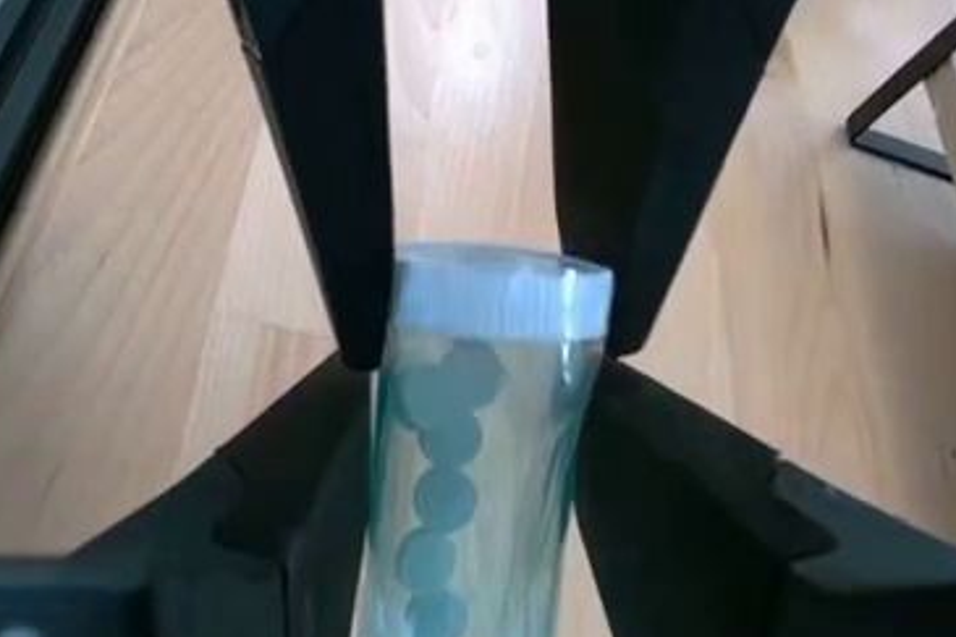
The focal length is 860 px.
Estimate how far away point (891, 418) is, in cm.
24.3
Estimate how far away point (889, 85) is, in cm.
28.9
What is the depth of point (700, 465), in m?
0.075
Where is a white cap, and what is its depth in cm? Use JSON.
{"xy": [498, 294], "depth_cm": 8.4}
